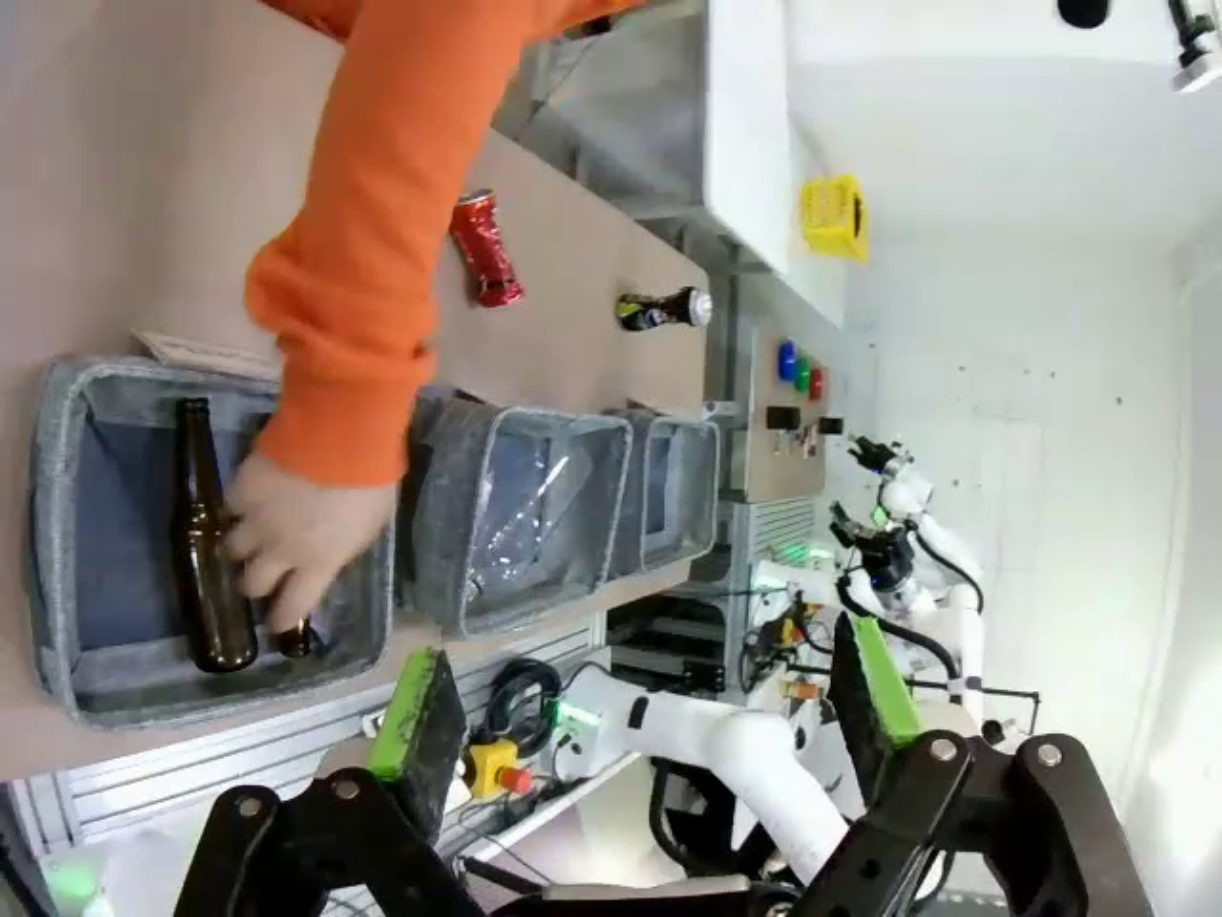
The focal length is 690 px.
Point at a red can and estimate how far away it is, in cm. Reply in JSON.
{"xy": [484, 247], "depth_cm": 67.5}
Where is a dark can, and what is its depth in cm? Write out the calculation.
Pixel: (661, 308)
Edge pixels: (615, 312), (710, 306)
Apparent size = √((710 - 615)² + (312 - 306)²) = 95 px
Actual size ≈ 13.9 cm
Depth = focal length · actual size / apparent size = 690 · 13.9 / 95 = 101.0 cm
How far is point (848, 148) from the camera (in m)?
2.57
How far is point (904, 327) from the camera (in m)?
3.54
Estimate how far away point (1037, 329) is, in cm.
316.6
